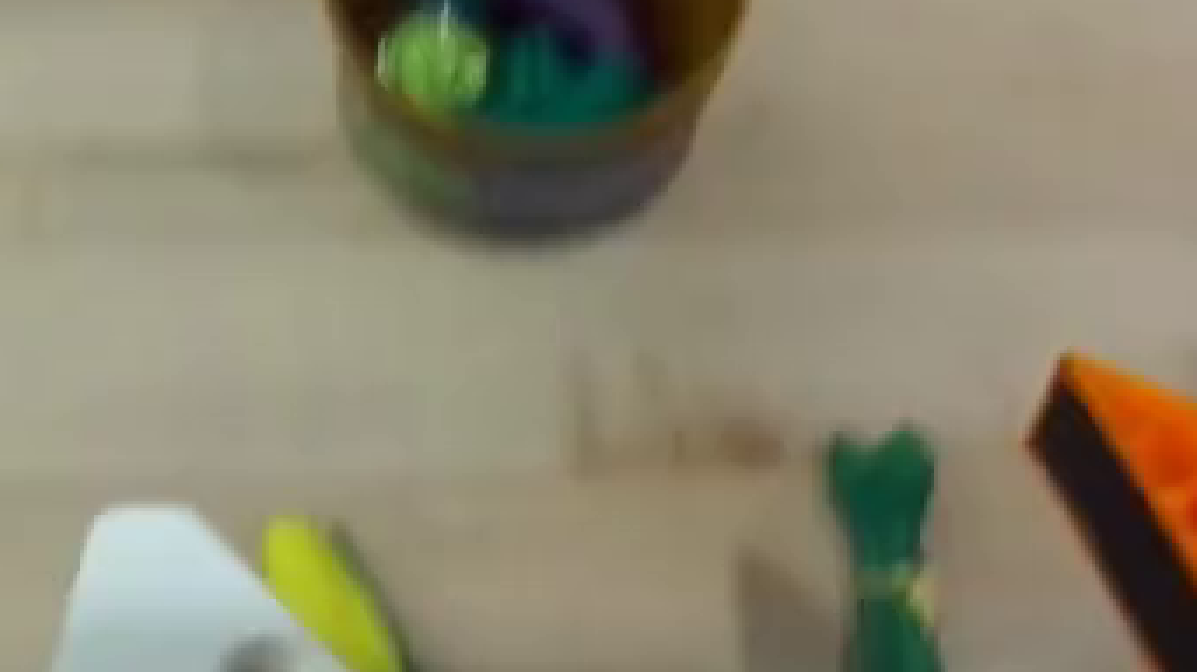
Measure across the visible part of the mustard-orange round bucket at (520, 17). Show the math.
Real size ≈ 14.4 cm
Endpoints: (334, 17), (740, 17)
Size in pixels = 740 − 334 = 406 px
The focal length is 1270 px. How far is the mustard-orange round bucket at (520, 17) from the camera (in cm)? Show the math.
Distance from the camera = focal length × real size / size in pixels = 1270 × 14.4 / 406 = 45.0 cm
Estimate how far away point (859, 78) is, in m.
0.525
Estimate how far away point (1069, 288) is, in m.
0.488
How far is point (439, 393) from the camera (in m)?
0.470
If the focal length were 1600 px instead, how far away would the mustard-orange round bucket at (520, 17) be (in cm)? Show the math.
Distance from the camera = focal length × real size / size in pixels = 1600 × 14.4 / 406 = 56.7 cm
